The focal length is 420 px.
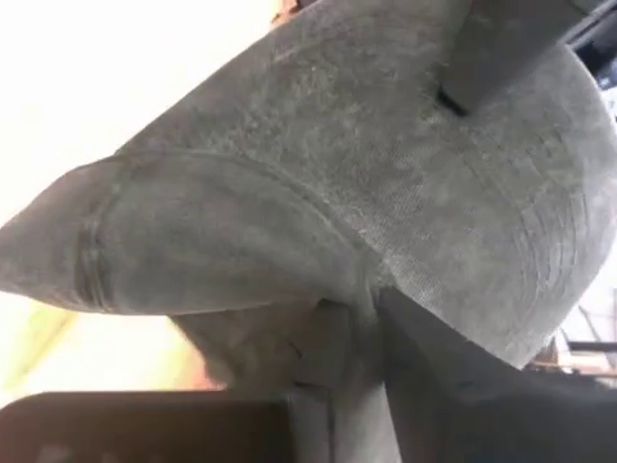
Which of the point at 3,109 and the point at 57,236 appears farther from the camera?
the point at 3,109

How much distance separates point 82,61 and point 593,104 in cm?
34.5

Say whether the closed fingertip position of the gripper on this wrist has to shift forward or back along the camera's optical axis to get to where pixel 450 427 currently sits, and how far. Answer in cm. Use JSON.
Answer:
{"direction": "back", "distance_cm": 4.8}

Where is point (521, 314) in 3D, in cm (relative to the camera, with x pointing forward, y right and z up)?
(12.7, 6.6, -2.6)

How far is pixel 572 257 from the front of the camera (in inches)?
5.20

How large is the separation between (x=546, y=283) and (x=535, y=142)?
47 mm

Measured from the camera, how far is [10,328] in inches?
10.72

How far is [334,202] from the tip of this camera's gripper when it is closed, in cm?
2.8

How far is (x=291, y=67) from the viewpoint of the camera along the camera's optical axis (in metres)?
0.11

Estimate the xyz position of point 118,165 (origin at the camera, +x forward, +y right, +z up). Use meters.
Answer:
(0.115, -0.051, 0.018)

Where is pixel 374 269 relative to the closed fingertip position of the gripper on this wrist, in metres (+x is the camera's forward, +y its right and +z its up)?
(-0.003, 0.001, 0.010)

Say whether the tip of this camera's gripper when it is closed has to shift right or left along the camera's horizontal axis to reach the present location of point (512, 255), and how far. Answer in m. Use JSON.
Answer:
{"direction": "right", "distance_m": 0.044}

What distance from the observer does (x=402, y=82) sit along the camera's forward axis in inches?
4.46

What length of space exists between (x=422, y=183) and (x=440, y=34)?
41mm

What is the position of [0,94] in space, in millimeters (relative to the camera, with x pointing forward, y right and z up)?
(289, -207, 92)

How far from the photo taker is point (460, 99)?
4.37 inches

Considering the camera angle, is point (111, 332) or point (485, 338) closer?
point (485, 338)

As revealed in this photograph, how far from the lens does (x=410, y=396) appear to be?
78 millimetres

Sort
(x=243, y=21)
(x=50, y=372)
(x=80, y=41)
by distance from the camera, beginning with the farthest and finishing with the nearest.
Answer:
(x=243, y=21), (x=80, y=41), (x=50, y=372)

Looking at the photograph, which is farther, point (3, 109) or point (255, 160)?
point (3, 109)

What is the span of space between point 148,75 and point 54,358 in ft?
0.77

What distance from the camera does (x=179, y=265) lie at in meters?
0.10

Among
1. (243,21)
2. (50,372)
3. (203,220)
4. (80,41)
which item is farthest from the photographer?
(243,21)

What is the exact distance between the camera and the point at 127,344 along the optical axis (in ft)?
1.04

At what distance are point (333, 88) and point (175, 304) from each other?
70 millimetres

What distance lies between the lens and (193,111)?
0.378 ft

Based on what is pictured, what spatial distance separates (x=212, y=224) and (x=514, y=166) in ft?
0.28
